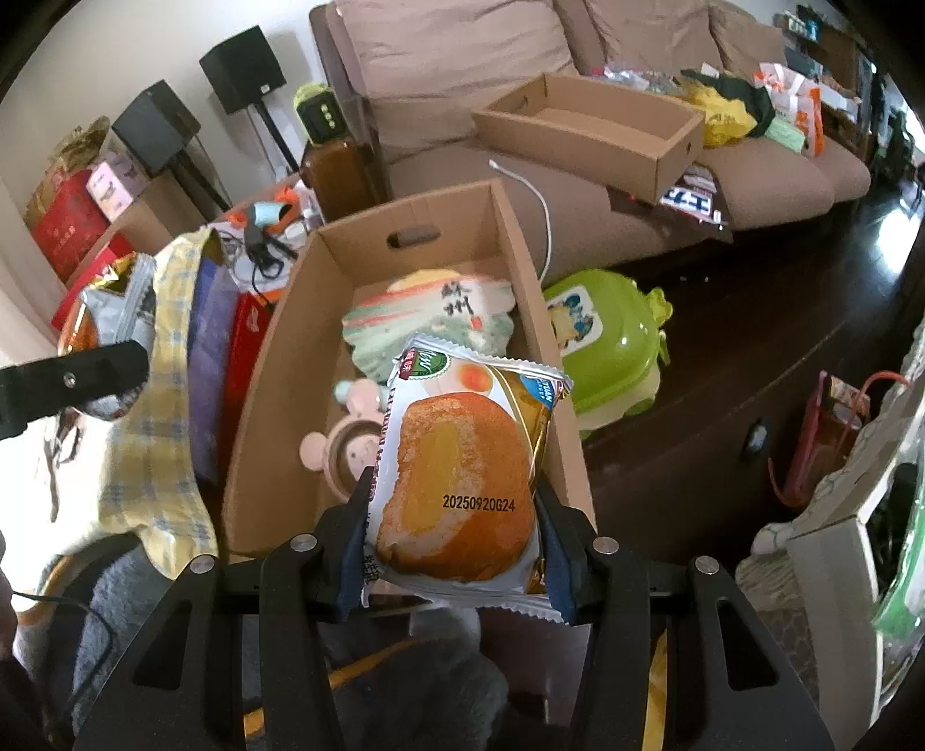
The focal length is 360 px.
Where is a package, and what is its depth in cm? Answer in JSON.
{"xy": [451, 530], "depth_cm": 8.5}
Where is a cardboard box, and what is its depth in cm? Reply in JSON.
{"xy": [566, 108], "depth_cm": 57.1}
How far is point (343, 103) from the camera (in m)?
0.701
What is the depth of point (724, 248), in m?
0.779
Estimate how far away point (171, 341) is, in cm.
23.8
